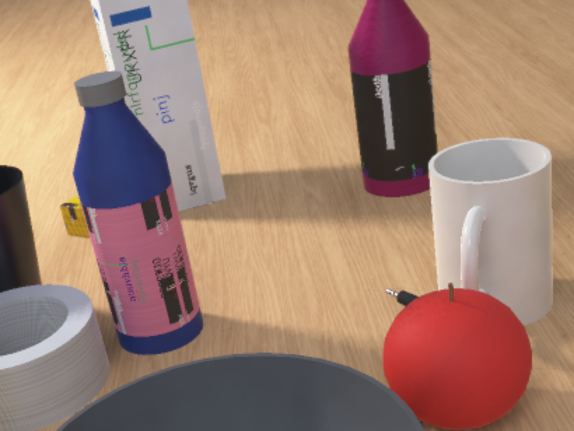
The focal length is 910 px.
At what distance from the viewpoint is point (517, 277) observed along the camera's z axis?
56.4 centimetres

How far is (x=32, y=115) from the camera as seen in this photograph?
1213 millimetres

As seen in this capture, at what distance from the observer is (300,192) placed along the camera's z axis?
0.830 meters

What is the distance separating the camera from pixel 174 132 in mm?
804

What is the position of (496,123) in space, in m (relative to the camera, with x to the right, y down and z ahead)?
(0.202, -0.088, 0.910)

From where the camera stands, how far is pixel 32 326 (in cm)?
62.2

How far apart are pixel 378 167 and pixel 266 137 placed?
22.5cm

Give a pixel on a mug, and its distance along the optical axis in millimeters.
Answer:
(497, 221), 547 millimeters

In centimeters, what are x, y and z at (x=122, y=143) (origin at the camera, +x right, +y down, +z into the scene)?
(-10.1, -4.4, 56.1)

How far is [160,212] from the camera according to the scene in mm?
579

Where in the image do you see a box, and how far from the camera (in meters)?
[160, 67], 0.780 meters

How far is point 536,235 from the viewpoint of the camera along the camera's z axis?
21.99 inches

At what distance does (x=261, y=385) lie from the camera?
479 millimetres
